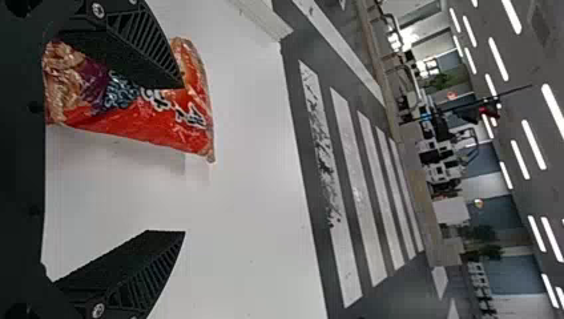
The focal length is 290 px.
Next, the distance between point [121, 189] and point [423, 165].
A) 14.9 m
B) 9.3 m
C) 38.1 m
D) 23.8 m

B

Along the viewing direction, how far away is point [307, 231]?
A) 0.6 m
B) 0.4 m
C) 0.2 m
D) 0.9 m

A

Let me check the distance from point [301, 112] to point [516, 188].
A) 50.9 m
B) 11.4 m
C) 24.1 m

B

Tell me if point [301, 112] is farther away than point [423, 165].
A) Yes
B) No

B

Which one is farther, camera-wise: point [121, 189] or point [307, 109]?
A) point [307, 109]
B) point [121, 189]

A

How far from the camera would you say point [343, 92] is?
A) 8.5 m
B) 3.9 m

B

